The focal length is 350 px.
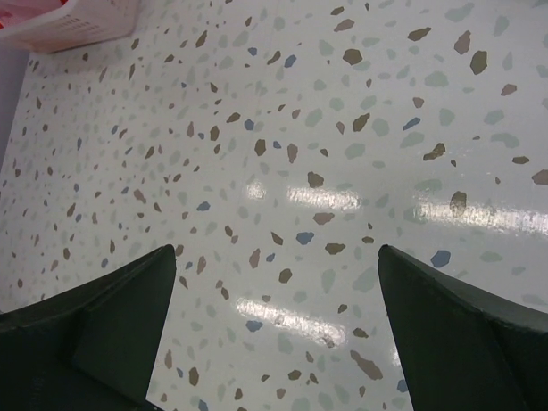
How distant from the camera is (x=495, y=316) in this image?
73mm

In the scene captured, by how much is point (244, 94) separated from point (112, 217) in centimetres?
25.7

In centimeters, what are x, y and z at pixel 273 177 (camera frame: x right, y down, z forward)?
(0.0, -2.9, 36.6)

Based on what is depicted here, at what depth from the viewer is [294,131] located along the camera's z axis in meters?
0.364

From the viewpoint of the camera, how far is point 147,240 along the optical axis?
446 mm

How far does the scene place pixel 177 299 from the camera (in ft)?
1.330

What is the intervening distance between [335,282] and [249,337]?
10.7 centimetres

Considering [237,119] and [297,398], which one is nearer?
[297,398]

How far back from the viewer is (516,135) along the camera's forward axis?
0.262m

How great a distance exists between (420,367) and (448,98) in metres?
0.254

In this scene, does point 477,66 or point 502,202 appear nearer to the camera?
point 502,202

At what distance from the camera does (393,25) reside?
1.074ft

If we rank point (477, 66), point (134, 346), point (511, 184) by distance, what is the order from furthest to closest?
point (477, 66), point (511, 184), point (134, 346)

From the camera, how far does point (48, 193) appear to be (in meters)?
0.588

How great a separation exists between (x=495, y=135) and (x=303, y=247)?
0.185 metres

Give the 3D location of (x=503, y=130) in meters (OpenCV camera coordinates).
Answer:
(0.178, -0.058, 0.267)

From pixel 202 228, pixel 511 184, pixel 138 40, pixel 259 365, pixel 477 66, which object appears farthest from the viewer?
pixel 138 40

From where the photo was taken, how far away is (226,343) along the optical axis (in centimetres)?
36.2

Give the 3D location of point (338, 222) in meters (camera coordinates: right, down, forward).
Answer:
(0.059, 0.016, 0.323)

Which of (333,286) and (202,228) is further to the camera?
(202,228)

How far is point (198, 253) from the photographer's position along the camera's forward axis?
401mm

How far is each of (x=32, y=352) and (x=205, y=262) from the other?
33.4 centimetres

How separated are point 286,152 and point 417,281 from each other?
270mm
